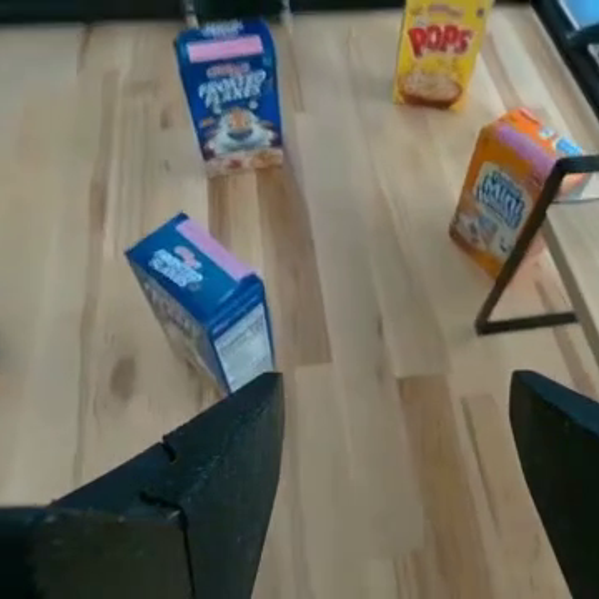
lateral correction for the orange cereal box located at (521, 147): right
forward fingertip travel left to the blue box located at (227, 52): 34 centimetres
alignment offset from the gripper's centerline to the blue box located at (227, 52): left by 11 centimetres, then up by 9 centimetres
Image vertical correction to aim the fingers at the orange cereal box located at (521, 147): up
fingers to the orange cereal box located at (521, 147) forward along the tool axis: 28 centimetres
